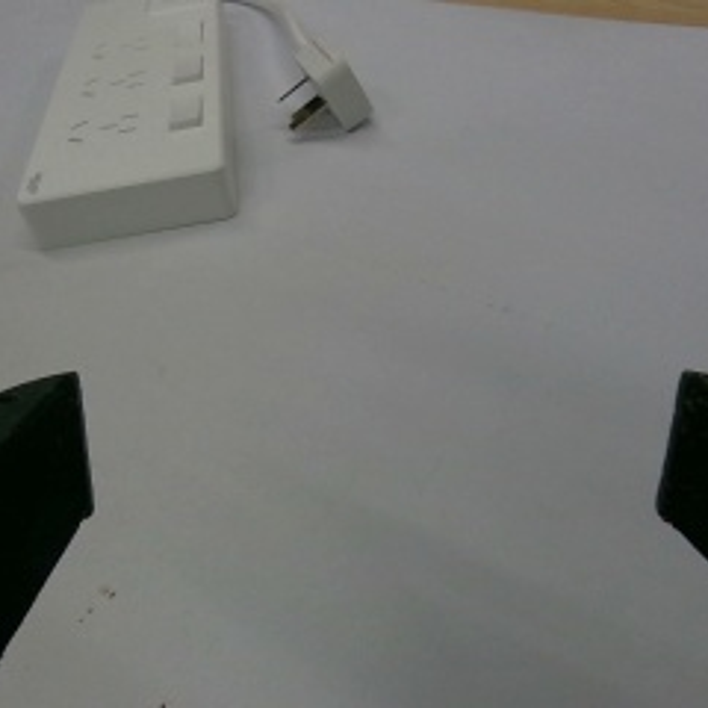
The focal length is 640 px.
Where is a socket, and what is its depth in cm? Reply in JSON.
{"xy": [131, 160], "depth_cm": 26.4}
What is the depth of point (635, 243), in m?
0.231
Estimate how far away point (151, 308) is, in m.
0.240
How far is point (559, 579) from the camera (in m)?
0.156
